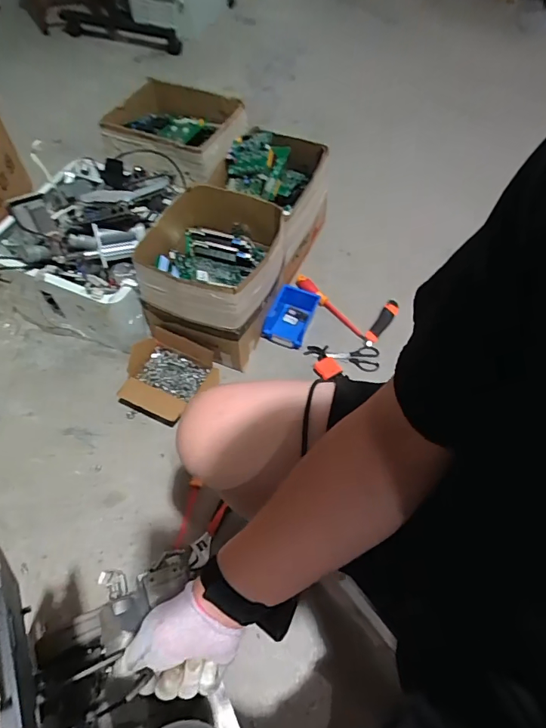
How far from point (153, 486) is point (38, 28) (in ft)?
5.878

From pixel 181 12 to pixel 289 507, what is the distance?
2.028m

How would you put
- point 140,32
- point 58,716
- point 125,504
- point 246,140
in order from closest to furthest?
1. point 58,716
2. point 125,504
3. point 246,140
4. point 140,32

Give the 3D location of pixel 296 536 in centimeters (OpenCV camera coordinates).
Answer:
(2.2, 16.0, 41.1)

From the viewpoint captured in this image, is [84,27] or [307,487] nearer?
[307,487]

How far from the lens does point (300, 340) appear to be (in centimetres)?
110.1

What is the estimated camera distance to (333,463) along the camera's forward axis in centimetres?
40.8

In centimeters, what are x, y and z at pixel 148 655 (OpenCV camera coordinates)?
(-11.6, 27.1, 41.4)

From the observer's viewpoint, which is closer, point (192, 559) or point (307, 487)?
point (307, 487)

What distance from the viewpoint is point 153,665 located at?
1.367 ft

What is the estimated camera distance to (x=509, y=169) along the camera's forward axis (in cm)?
224.7

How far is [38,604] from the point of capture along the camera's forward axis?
0.812 m

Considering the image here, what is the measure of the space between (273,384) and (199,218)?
63.7cm

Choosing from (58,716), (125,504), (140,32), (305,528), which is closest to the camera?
(305,528)

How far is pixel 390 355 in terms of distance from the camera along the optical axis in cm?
110.0

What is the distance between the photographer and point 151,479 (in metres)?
0.945

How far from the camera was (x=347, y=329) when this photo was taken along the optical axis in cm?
113.7

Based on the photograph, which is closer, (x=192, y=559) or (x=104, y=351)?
(x=192, y=559)

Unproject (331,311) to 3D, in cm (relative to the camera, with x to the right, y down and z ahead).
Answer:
(15.7, -14.0, 117.8)

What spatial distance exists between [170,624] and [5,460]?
712mm

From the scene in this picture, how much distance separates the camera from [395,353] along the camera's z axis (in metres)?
1.105

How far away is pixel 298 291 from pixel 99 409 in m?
0.561

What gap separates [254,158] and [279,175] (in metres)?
0.081
